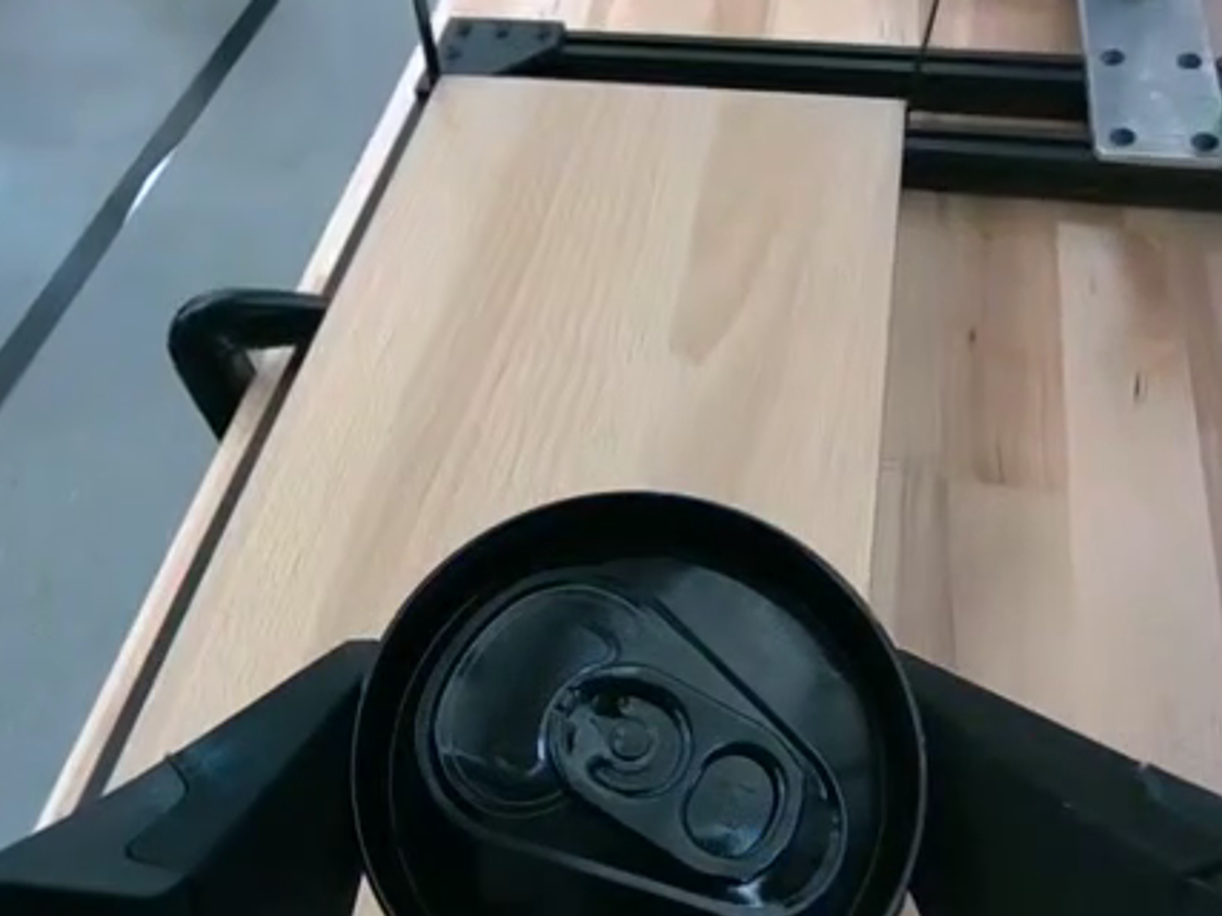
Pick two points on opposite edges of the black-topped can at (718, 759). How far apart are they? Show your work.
Actual size ≈ 5.4 cm
Opposite edges: (356, 759), (922, 759)
Apparent size = 922 − 356 = 566 px
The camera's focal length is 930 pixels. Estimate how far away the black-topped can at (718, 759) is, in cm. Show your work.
Depth = focal length × actual size ÷ apparent size = 930 × 5.4 ÷ 566 = 8.9 cm
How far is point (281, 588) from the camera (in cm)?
28.1
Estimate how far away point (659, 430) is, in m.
0.297
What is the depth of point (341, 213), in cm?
42.9
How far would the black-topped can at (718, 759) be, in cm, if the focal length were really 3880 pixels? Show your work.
Depth = focal length × actual size ÷ apparent size = 3880 × 5.4 ÷ 566 = 37.0 cm
